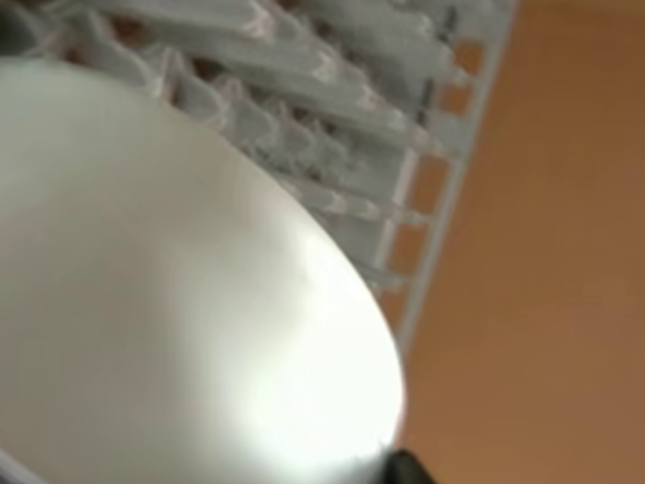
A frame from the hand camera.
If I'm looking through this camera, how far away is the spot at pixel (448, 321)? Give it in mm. 562 millimetres
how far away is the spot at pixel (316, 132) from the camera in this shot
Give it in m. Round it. 0.40 metres
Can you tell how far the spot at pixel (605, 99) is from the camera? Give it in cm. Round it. 52 centimetres
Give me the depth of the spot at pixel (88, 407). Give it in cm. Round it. 7 centimetres
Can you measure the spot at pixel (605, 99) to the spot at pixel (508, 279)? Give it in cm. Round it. 18 centimetres
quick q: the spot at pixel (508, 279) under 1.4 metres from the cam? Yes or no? Yes
